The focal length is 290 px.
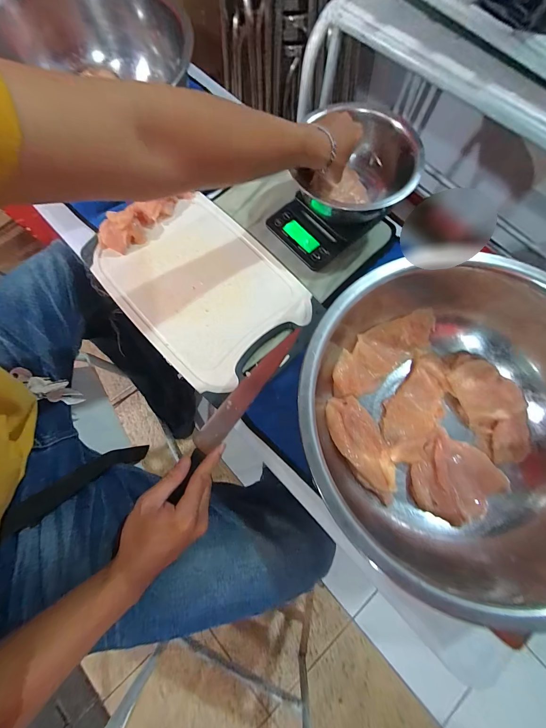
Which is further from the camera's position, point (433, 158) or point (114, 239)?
point (433, 158)

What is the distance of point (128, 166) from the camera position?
9.18 inches

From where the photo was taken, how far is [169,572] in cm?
33.1

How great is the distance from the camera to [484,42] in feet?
1.29

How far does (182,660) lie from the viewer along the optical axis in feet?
2.40

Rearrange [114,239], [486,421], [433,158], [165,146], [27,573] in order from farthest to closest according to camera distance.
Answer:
1. [433,158]
2. [114,239]
3. [486,421]
4. [27,573]
5. [165,146]

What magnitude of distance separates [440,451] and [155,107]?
1.559 feet

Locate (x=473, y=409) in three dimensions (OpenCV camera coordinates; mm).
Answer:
(270, 61, 393)

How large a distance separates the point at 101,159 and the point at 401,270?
1.016 feet

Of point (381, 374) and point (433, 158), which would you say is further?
point (433, 158)

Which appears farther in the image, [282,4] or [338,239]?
[282,4]

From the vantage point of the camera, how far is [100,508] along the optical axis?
36.8 centimetres

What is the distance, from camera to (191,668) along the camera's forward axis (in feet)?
2.34

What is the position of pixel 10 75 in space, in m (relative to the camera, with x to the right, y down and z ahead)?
(-0.156, -0.172, 0.173)

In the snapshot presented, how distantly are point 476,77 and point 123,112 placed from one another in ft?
1.54

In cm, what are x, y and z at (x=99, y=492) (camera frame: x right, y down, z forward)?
(-22.6, 16.7, 37.9)

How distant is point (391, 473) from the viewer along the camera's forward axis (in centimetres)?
37.7

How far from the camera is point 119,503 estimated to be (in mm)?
376

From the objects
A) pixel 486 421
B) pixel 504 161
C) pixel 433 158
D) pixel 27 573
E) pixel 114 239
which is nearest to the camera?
pixel 27 573

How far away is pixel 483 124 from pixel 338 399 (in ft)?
3.12

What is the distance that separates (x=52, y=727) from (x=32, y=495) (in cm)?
102.6

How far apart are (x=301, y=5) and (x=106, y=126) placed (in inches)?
30.76

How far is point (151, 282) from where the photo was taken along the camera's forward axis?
467mm
